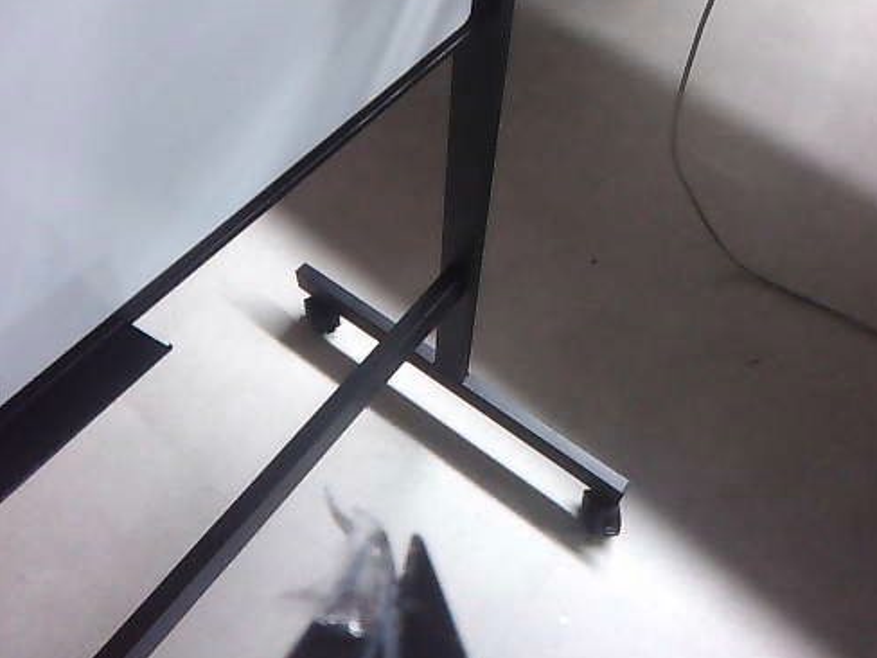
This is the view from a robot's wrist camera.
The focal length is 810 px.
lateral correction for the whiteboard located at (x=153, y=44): Left: 12.9 centimetres
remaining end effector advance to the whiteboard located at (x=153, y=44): 27.9 centimetres
